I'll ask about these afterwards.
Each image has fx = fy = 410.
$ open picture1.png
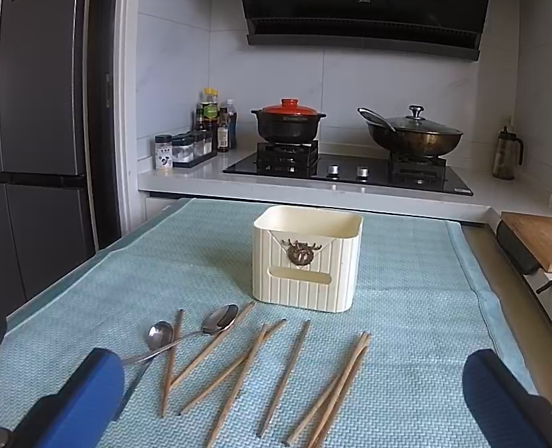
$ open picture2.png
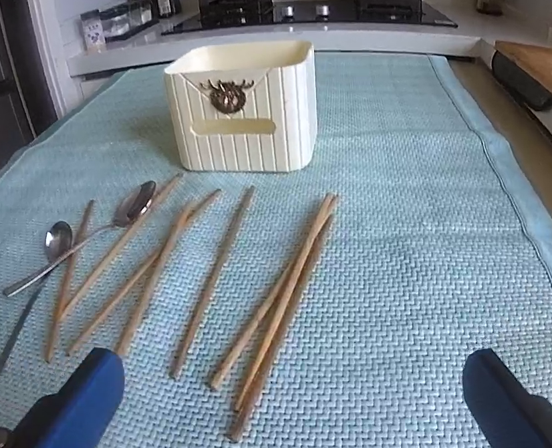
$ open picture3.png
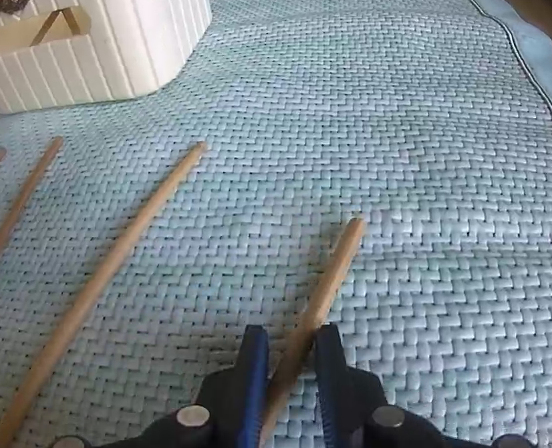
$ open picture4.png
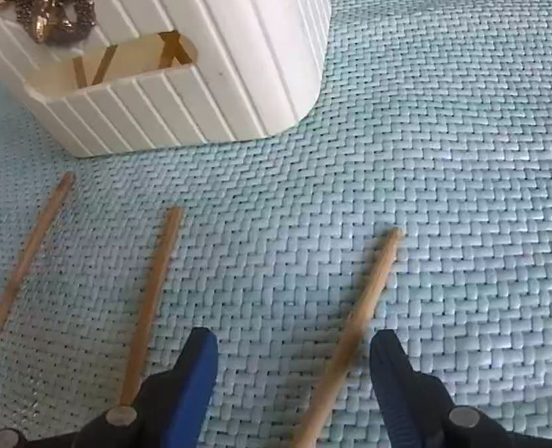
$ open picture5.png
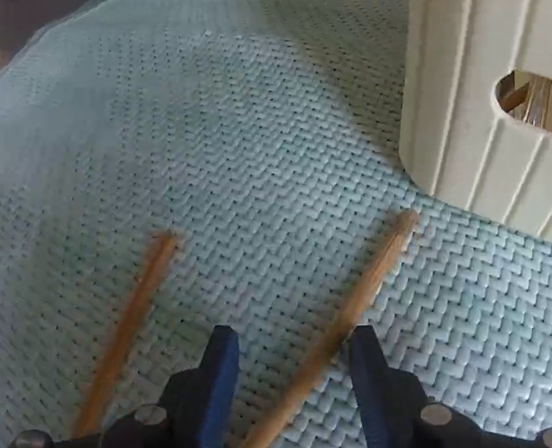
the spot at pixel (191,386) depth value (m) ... 0.09
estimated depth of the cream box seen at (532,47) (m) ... 0.08
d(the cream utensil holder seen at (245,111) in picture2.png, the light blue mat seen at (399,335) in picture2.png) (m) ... 0.28
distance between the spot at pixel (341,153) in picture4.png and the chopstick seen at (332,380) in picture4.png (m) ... 0.09
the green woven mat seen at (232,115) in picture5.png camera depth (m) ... 0.20
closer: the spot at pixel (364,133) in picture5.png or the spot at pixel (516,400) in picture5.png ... spot at pixel (516,400) in picture5.png
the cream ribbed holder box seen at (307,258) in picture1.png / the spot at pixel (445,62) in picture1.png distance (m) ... 1.23
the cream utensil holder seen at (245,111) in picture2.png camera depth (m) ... 0.43
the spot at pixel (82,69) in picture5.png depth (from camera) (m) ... 0.26
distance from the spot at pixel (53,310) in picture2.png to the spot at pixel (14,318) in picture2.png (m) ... 0.04
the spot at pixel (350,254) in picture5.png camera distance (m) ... 0.15
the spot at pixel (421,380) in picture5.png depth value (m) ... 0.11
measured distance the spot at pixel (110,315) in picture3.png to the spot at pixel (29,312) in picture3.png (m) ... 0.04
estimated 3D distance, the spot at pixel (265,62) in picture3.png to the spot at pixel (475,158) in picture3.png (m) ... 0.14
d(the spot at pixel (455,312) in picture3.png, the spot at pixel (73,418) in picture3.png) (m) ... 0.14
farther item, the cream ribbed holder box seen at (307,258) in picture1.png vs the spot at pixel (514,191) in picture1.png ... spot at pixel (514,191) in picture1.png
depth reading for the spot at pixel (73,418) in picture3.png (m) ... 0.12
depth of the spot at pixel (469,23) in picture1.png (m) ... 1.22
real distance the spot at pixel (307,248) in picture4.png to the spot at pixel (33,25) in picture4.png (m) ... 0.14
